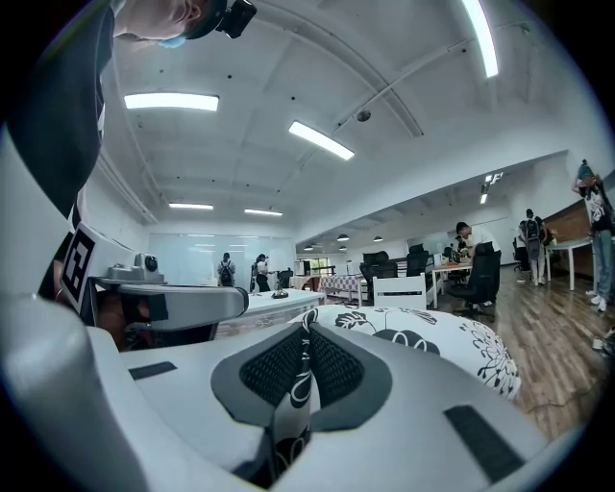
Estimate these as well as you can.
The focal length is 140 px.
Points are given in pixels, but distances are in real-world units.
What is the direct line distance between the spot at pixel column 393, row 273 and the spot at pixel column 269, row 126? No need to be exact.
approx. 3.3 metres
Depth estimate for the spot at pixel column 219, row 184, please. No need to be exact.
approx. 3.7 metres
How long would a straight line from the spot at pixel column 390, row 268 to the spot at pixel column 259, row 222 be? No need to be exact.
approx. 4.9 metres
